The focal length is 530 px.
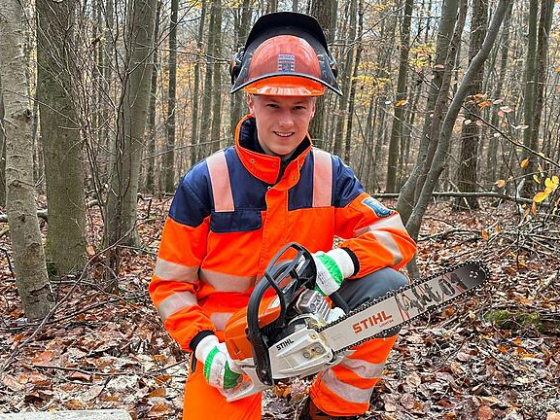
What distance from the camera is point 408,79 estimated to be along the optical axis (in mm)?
16962

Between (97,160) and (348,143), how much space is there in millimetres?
13057

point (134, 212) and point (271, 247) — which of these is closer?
point (271, 247)

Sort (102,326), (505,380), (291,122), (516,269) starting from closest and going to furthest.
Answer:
(291,122)
(505,380)
(102,326)
(516,269)

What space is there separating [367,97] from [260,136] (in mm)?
16243

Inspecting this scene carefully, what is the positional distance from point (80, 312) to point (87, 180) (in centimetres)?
183

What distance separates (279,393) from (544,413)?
143cm

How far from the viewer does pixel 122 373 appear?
3281 mm

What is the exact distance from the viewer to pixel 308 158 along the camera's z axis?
238 centimetres

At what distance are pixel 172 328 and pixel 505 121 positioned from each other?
6.59 meters

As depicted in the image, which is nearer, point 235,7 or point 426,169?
point 426,169

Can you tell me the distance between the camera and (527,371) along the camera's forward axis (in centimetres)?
317

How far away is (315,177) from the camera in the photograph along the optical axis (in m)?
2.34

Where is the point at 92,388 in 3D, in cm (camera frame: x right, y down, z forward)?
(-110, 105, 312)

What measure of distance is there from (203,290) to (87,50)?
317cm

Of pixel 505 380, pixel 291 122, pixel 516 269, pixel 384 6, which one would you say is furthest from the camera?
pixel 384 6

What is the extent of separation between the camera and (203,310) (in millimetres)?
2355

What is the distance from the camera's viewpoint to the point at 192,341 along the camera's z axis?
6.94ft

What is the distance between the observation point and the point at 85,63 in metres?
4.64

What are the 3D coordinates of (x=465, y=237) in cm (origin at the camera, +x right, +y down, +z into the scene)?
(235, 35, 666)

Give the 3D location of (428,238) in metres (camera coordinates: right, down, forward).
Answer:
(1.84, 0.36, 6.53)

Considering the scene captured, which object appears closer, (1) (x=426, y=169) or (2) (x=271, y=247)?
(2) (x=271, y=247)

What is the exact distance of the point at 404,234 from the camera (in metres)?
2.28
